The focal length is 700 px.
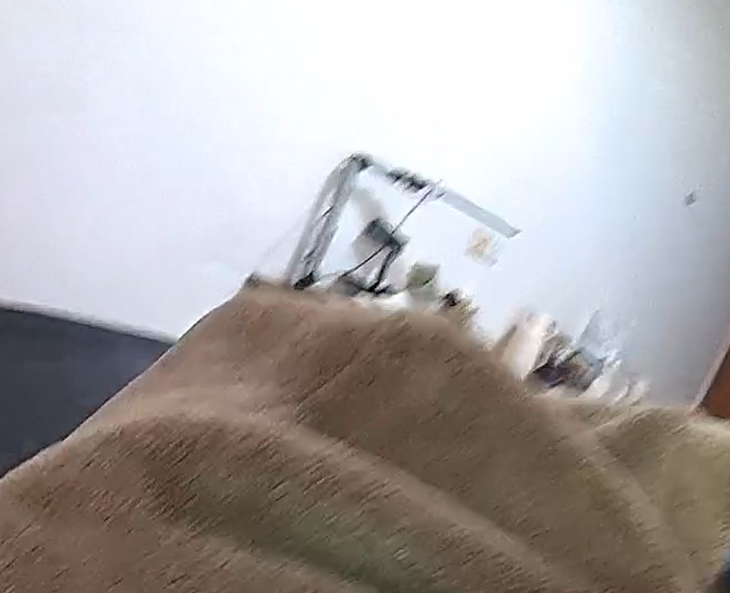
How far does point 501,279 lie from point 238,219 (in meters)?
1.132

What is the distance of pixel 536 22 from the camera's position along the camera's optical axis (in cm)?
232.1

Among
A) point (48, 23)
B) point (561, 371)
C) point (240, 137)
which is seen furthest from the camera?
point (561, 371)

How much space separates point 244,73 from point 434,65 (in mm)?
648

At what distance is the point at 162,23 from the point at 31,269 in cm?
71.6

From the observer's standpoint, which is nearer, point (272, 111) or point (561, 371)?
point (272, 111)

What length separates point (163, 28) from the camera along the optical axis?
163.5 centimetres

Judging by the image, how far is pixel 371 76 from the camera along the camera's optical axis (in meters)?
2.031

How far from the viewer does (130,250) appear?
5.822ft

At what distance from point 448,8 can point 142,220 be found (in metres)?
1.172

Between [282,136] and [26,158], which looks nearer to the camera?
[26,158]

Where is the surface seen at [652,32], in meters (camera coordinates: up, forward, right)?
(1.199, 2.695, 1.271)

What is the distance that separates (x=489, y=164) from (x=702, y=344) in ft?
7.567

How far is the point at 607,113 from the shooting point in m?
2.693

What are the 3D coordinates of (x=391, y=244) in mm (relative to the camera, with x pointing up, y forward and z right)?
(166, 2225, 88)

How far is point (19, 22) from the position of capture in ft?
4.664

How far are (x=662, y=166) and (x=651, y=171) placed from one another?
0.099 metres

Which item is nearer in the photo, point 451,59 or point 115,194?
point 115,194

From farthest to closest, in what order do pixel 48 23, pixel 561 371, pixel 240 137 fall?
pixel 561 371 > pixel 240 137 > pixel 48 23

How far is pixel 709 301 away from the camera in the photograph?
379.5 centimetres

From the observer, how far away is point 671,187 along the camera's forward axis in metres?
3.143

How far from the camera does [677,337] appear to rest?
146.19 inches

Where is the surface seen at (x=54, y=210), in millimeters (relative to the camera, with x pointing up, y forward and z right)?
(244, 1615, -736)
